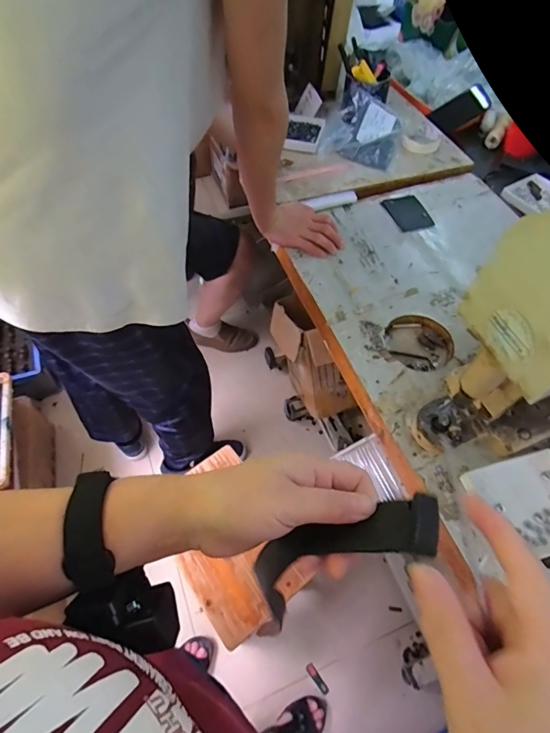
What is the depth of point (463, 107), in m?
1.085
